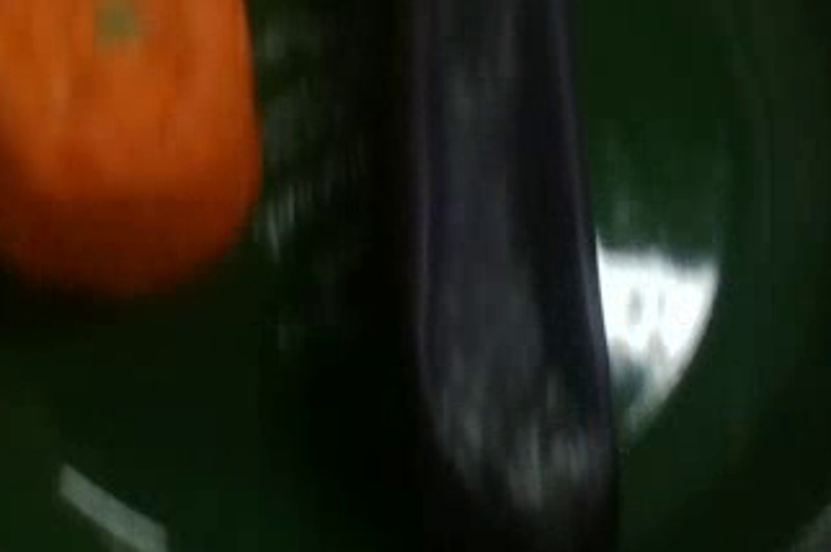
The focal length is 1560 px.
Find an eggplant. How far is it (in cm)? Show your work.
Position in the image: (507, 339)
Edges: (403, 226), (588, 212)
Apparent size = sqrt((588 - 403)^2 + (226 - 212)^2) = 186 px
Real size: about 3.2 cm
Distance = focal length * real size / apparent size = 1560 * 3.2 / 186 = 26.8 cm
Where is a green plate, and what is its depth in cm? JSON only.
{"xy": [156, 481], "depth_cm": 28.6}
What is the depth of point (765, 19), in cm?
31.2
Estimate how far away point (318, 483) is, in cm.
28.8
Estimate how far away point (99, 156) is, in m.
0.26
